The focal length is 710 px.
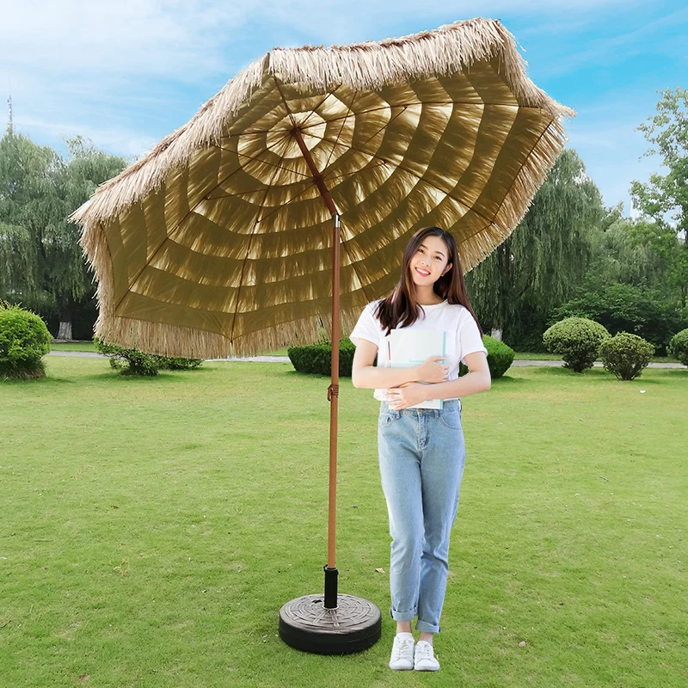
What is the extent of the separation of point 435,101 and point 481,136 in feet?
1.23

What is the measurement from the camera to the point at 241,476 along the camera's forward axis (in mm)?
5961

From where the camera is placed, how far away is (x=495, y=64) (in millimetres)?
2455

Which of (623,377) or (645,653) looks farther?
(623,377)

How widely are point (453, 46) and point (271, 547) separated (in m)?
3.00

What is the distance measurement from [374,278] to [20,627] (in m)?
2.27

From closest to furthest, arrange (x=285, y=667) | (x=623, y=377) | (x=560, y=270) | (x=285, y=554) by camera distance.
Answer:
(x=285, y=667) < (x=285, y=554) < (x=623, y=377) < (x=560, y=270)

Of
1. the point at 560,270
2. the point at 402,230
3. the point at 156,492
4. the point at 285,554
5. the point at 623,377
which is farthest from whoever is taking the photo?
the point at 560,270

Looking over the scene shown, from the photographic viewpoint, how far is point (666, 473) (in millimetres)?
6258

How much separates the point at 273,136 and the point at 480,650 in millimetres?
2278

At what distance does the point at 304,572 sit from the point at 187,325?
1466 mm

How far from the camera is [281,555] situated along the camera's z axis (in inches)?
160

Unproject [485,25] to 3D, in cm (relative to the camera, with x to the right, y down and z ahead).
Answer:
(46, -104, 231)

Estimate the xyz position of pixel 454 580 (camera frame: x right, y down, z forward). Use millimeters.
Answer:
(577, 1233, 3711)

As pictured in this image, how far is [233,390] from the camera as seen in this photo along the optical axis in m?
11.6

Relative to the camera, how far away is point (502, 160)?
316cm

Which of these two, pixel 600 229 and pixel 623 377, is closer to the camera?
pixel 623 377

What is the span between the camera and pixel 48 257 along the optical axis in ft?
76.1

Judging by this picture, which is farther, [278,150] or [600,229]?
[600,229]

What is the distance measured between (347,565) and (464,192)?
6.83ft

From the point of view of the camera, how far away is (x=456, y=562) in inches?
156

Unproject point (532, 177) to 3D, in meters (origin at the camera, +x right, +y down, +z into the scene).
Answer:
(0.84, -0.74, 3.17)

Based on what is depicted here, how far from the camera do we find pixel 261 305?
3.54 meters
